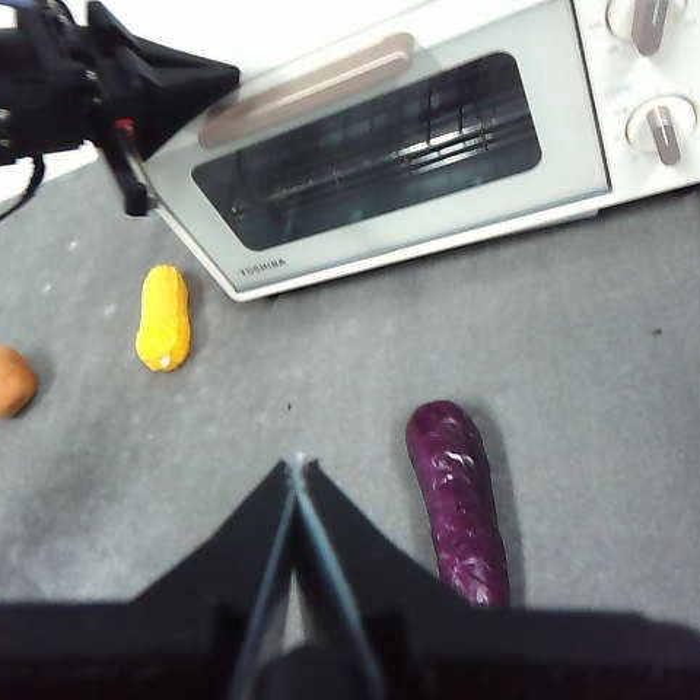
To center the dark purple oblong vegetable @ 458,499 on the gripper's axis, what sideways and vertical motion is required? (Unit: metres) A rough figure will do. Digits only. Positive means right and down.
(+0.08, +0.13)

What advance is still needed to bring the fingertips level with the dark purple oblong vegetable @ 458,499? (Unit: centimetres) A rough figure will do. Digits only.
19

